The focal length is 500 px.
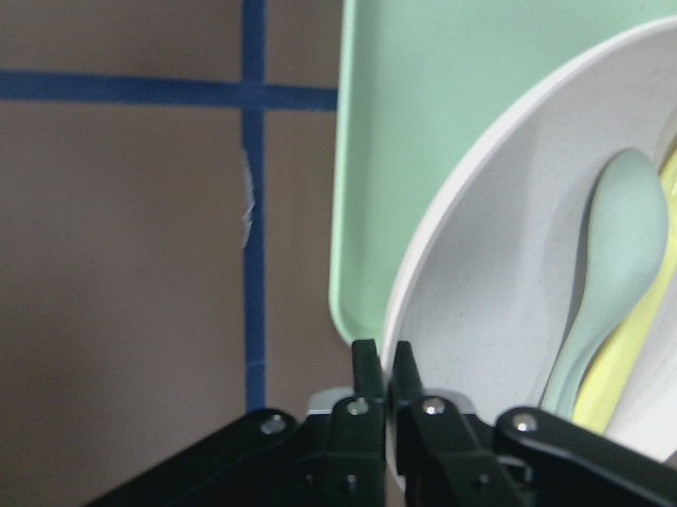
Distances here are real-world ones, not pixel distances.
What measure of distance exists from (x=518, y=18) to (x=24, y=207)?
22.9 cm

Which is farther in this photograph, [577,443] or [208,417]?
[208,417]

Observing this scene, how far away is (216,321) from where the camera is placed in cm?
21.9

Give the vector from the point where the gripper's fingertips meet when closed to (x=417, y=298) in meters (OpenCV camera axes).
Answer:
(0.010, -0.024, -0.009)

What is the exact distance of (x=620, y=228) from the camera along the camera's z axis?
0.168 metres

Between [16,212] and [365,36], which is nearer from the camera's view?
[16,212]

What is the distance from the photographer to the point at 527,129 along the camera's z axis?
142 millimetres

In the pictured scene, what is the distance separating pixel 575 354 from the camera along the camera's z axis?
0.608 ft

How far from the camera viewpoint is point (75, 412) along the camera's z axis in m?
0.203

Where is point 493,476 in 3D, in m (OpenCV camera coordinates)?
(0.024, 0.037, 0.081)

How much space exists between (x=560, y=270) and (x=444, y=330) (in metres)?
0.048

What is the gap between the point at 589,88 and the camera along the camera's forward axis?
0.145m

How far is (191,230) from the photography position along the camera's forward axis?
206mm

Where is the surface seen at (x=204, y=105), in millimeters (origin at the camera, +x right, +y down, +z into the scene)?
(-57, -58, 197)

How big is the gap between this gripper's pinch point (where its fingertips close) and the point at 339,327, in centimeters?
8.7

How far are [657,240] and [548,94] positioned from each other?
72mm

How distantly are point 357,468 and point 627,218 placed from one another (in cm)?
13.3

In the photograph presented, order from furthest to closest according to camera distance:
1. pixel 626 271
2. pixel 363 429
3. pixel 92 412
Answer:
pixel 92 412 > pixel 626 271 > pixel 363 429

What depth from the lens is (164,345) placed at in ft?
0.696

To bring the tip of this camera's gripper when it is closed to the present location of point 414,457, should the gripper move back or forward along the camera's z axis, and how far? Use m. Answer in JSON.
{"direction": "back", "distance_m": 0.047}

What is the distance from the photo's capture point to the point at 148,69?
18.6 cm

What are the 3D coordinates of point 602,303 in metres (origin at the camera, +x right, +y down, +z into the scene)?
(0.091, 0.019, 0.177)

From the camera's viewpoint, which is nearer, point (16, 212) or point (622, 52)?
point (622, 52)

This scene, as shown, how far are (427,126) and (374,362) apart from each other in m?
0.137

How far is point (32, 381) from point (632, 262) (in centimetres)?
22.8

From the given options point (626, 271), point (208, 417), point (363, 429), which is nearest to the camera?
point (363, 429)

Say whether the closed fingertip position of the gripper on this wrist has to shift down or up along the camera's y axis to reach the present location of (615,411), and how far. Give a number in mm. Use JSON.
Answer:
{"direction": "down", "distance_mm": 32}
